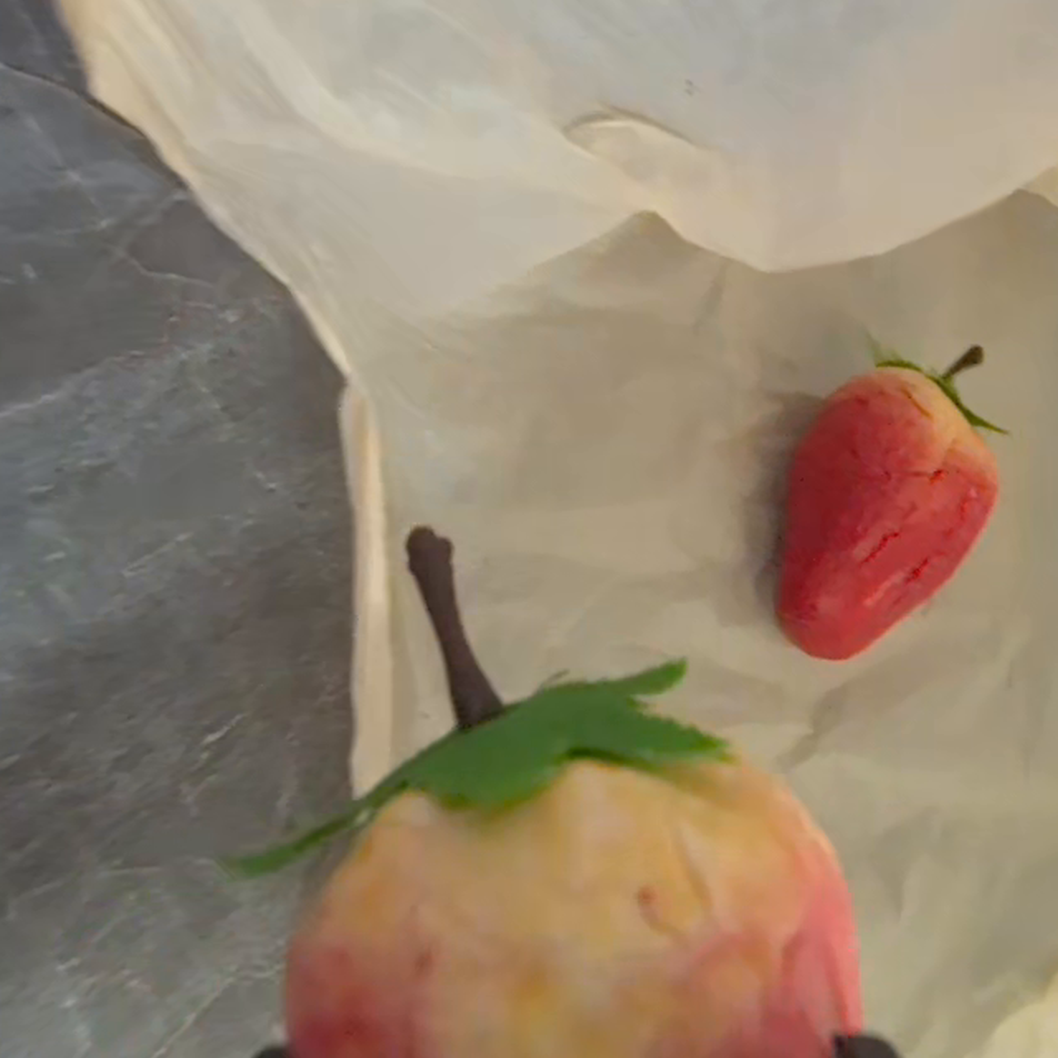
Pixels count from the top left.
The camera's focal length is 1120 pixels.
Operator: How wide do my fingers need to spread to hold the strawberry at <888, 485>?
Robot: about 5.4 centimetres
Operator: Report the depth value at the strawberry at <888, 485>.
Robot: about 29.3 centimetres
